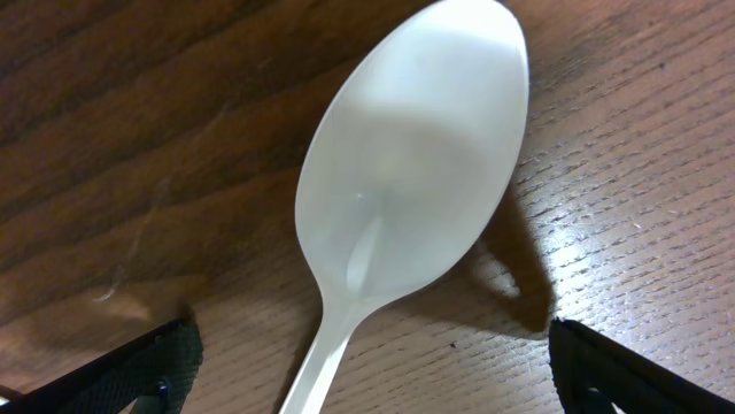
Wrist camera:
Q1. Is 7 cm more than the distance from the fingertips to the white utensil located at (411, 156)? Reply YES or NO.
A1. YES.

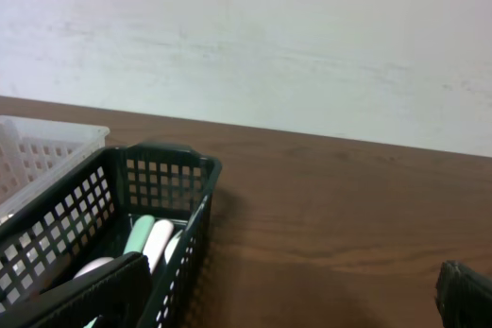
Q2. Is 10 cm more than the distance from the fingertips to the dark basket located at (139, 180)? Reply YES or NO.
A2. NO.

